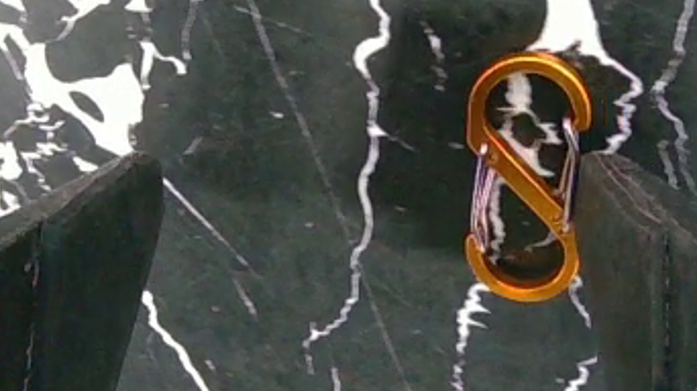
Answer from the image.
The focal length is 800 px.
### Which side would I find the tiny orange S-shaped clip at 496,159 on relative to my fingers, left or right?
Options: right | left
right

